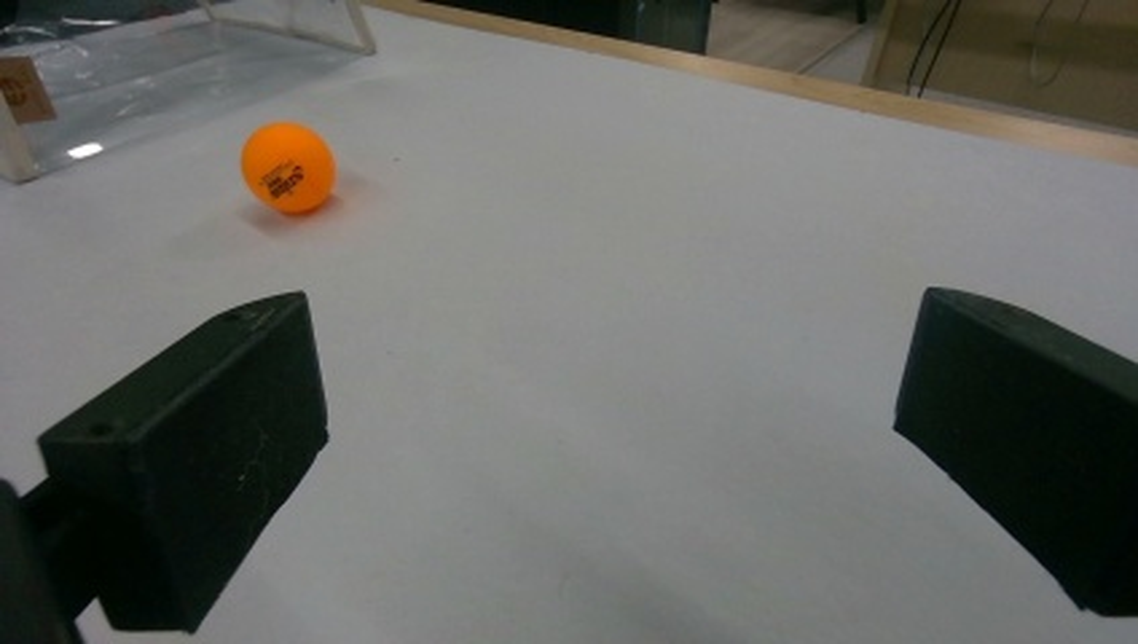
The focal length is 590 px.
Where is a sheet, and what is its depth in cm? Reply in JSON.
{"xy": [645, 334], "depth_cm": 21.2}
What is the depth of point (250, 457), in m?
0.070
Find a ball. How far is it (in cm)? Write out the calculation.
Position in the image: (288, 167)
Edge pixels: (288, 122), (288, 213)
Span in pixels = 213 - 122 = 91 px
True span ≈ 4.1 cm
Depth = focal length × true span / span in pixels = 590 × 4.1 / 91 = 26.6 cm
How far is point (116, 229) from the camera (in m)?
0.271
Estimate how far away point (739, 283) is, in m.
0.233
